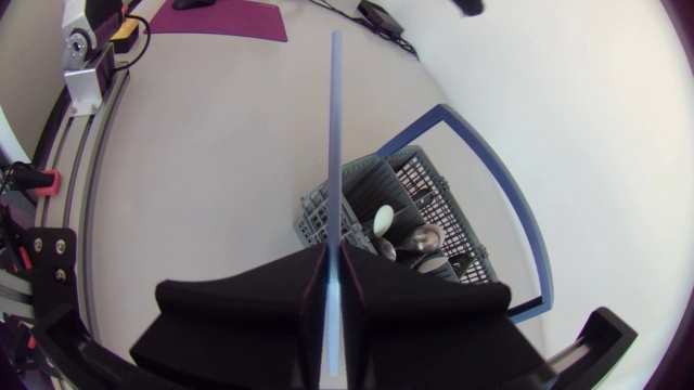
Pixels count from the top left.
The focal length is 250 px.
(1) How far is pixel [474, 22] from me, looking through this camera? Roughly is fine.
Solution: It's 24 inches away.
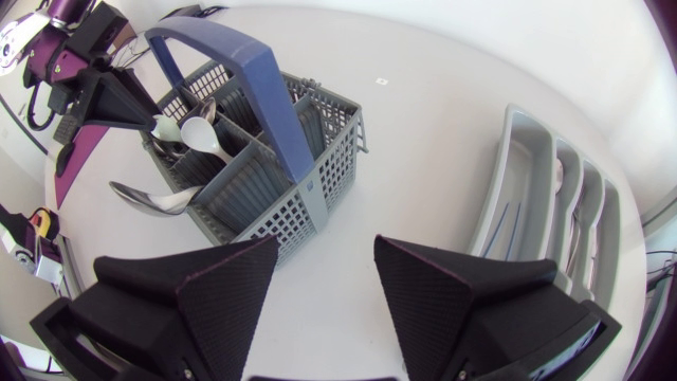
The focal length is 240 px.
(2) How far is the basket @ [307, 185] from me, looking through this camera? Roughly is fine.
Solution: It's 7 inches away.
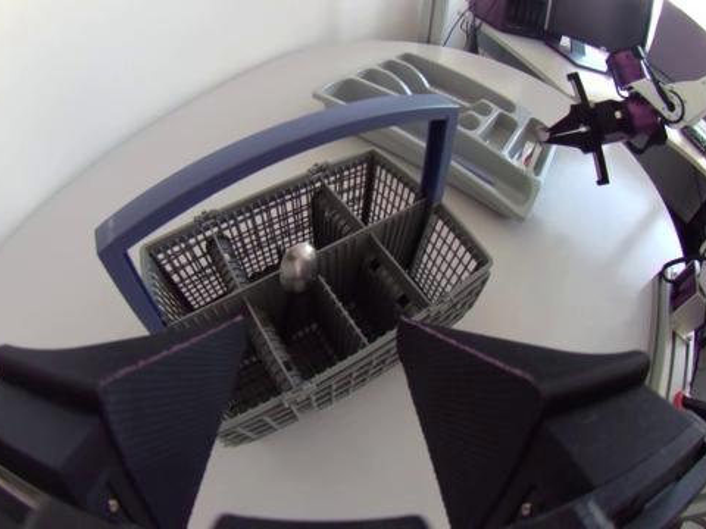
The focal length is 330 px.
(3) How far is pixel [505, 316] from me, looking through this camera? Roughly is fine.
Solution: It's 13 inches away.
